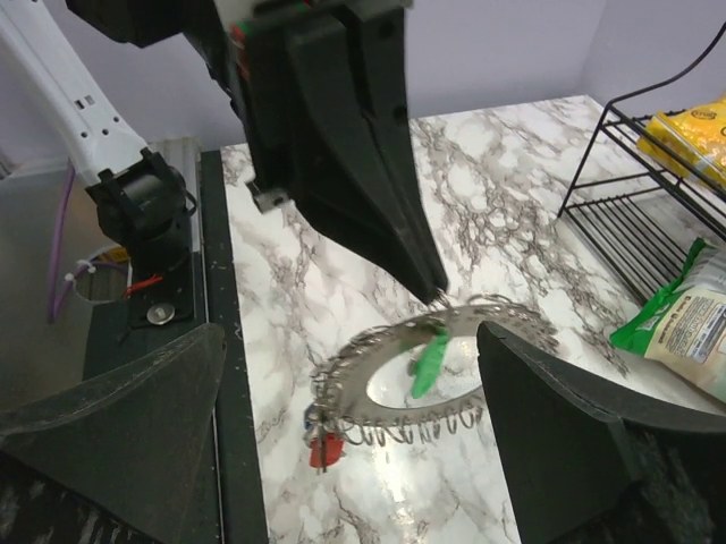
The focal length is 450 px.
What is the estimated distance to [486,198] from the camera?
65.2 centimetres

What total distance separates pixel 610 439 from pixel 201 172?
0.721 metres

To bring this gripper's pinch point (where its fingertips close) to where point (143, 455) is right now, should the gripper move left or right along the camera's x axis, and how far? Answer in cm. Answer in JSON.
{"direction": "left", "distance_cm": 4.2}

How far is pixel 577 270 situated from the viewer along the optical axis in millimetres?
559

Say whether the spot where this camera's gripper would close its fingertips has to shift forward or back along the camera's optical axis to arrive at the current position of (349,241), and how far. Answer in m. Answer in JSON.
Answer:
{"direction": "forward", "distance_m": 0.067}

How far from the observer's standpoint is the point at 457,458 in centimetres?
40.4

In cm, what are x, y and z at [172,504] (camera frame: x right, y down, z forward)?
(-4.8, 5.7, 10.9)

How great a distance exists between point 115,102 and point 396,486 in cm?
67.9

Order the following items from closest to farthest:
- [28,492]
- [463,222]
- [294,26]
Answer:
[28,492]
[294,26]
[463,222]

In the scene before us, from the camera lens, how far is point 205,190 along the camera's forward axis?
0.666 metres

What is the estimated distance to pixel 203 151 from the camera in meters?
0.778

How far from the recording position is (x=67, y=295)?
525 mm

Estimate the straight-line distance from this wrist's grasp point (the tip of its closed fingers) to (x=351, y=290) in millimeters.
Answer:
385

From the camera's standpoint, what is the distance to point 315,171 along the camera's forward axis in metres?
0.197

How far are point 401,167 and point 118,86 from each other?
2.172 feet

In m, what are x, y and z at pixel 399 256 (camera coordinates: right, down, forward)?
(0.015, -0.008, 0.197)

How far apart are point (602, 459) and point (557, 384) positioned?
0.069 feet

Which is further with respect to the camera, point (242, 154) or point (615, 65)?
point (615, 65)

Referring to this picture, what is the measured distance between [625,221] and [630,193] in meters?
0.072

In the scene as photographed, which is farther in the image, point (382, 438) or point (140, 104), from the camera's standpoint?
point (140, 104)

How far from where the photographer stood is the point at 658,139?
1.488 ft

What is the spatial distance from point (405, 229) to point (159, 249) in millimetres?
413

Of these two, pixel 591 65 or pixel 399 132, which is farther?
pixel 591 65

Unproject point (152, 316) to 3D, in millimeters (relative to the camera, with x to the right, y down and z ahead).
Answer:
(-240, 48, 497)

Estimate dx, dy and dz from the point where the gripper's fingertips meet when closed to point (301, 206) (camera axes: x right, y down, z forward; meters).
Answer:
(-0.026, -0.053, 0.071)

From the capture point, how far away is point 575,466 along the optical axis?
0.079 metres

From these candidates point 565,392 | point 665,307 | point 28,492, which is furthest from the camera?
point 665,307
